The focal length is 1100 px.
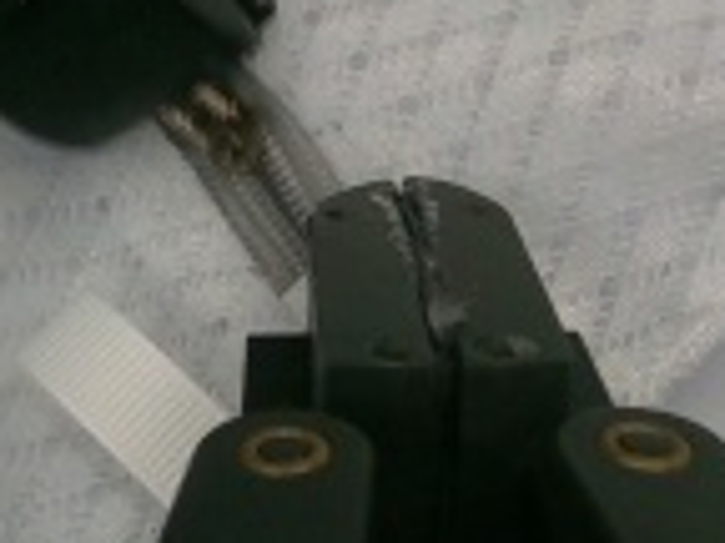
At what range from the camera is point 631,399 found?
0.108 m

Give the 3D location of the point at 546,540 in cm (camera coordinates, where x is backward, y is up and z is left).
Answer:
(-7.3, -1.8, -1.2)

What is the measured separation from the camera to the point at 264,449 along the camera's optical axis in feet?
0.232

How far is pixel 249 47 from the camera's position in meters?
0.112

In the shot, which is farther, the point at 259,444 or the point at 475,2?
the point at 475,2

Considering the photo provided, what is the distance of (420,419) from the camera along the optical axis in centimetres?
7.4

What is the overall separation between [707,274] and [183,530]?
0.068m

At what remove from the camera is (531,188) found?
115 mm

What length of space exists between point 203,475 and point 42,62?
2.18 inches

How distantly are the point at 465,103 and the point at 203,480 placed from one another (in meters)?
0.065

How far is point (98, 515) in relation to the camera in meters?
0.097

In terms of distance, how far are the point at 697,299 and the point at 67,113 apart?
6.6 centimetres

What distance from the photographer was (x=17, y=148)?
0.122 meters

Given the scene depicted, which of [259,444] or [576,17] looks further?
[576,17]

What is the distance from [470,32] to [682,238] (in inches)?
1.27

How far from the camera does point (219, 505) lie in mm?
64

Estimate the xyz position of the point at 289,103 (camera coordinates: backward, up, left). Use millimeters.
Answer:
(-121, 19, 8)

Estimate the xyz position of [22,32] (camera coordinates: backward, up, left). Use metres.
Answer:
(-0.104, 0.023, 0.033)

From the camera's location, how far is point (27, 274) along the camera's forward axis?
0.384ft
